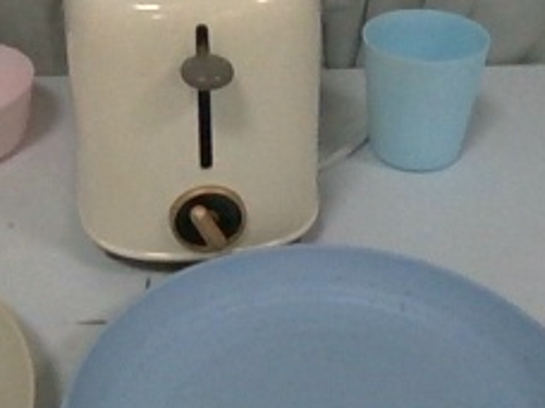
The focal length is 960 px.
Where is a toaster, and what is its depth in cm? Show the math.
Pixel: (192, 53)
Edges: (70, 68), (319, 68)
Size in the image = 319 - 70 = 249 px
Actual size ≈ 12.5 cm
Depth = focal length * actual size / size in the image = 960 * 12.5 / 249 = 48.2 cm
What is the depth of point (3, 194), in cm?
59.1
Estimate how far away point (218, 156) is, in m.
0.480
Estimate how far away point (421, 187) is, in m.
0.591
